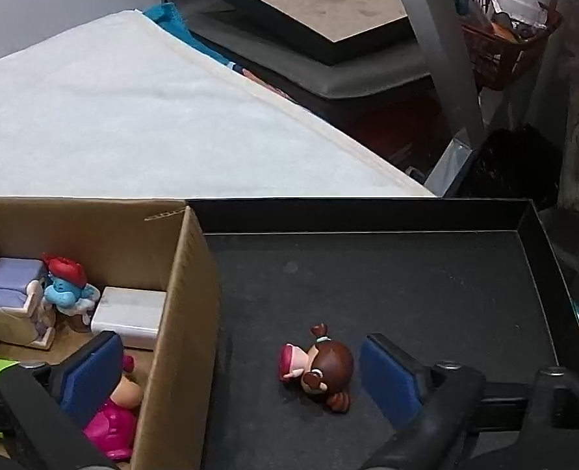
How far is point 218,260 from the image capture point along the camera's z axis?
332 mm

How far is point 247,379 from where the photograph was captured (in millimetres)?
274

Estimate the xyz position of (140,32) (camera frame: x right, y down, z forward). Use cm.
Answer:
(-19.7, -27.4, 59.2)

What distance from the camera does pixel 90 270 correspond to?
0.904 ft

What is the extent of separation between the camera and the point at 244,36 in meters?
0.644

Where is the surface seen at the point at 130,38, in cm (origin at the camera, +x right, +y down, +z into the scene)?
(-20.7, -26.3, 58.4)

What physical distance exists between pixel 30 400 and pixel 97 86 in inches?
19.99

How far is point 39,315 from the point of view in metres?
0.262

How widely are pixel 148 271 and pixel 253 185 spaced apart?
0.453 feet

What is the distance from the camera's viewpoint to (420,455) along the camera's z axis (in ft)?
0.210

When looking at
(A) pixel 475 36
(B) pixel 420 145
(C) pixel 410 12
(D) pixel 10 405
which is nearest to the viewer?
(D) pixel 10 405

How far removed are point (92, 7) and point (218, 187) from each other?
1.358 meters

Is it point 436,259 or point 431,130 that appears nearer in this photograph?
point 436,259

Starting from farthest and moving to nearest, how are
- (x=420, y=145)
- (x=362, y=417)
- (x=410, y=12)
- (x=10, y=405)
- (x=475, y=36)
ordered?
(x=420, y=145)
(x=475, y=36)
(x=410, y=12)
(x=362, y=417)
(x=10, y=405)

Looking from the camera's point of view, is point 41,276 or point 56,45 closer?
point 41,276

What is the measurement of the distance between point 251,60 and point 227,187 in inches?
11.01

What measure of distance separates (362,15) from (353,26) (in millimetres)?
49

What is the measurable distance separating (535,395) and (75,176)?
0.405m

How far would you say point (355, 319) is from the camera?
301 mm

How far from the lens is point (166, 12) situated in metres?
0.650

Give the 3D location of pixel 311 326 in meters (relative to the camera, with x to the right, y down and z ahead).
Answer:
(0.014, 0.056, 0.298)

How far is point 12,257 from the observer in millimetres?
271

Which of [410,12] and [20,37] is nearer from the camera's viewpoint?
[410,12]
